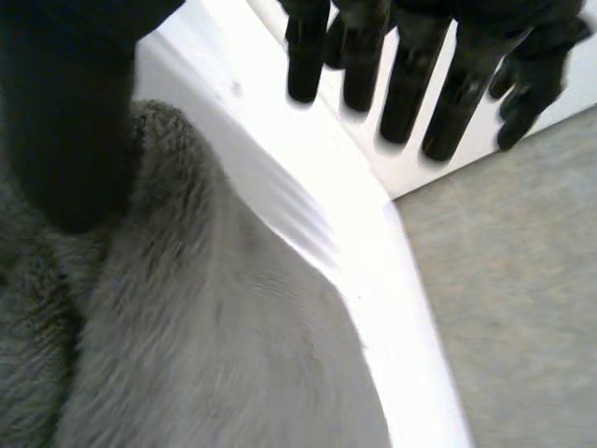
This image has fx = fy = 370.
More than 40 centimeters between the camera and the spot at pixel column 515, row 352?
Yes
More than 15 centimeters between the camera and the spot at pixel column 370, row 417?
Yes
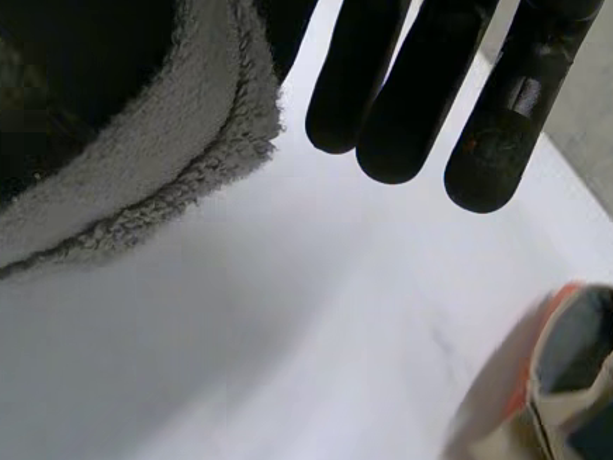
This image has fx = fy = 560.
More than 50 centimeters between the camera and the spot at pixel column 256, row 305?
No
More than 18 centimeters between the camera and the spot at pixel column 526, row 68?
No
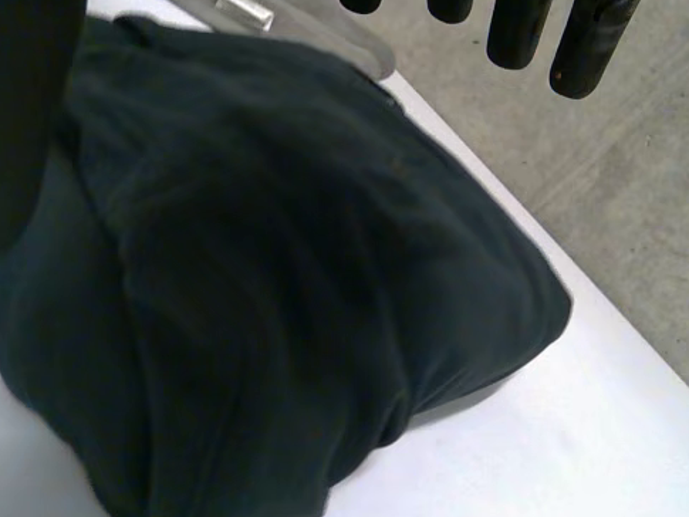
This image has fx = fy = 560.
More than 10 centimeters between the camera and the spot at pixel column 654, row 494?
Yes
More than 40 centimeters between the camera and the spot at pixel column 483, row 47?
Yes
